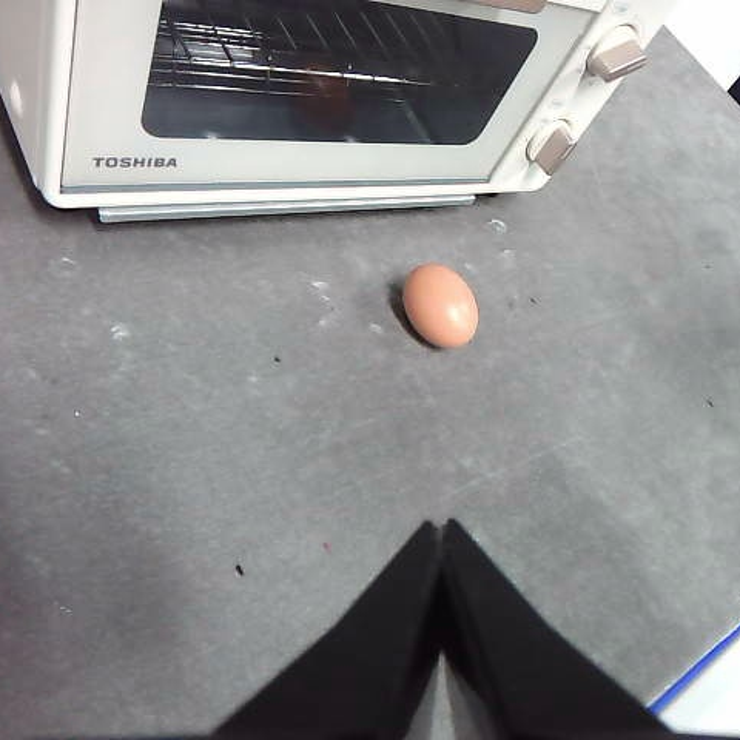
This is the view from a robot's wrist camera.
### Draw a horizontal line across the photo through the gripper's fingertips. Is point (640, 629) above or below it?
below

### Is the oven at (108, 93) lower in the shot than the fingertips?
no

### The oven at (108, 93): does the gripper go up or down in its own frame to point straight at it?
up

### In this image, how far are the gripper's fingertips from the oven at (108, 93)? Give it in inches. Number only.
11.2

